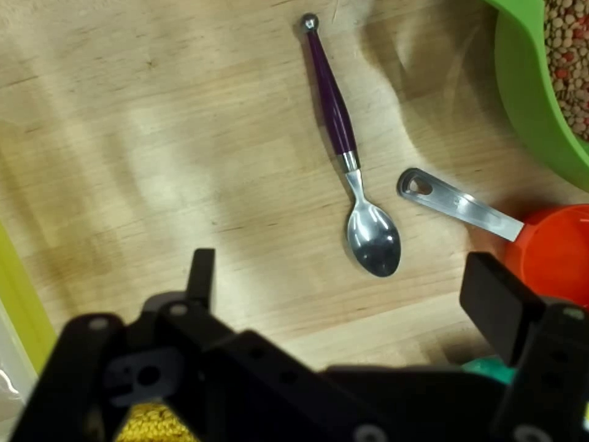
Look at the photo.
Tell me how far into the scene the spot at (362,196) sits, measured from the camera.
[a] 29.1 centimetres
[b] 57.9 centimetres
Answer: a
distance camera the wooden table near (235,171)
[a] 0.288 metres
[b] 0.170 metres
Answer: a
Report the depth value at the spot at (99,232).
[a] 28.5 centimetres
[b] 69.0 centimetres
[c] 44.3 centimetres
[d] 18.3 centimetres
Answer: a
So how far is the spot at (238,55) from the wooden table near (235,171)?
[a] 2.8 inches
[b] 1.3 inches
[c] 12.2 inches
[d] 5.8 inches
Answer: a
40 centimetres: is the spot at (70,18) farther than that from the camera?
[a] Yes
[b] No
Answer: b
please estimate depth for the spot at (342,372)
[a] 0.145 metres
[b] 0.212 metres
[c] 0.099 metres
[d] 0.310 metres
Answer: c
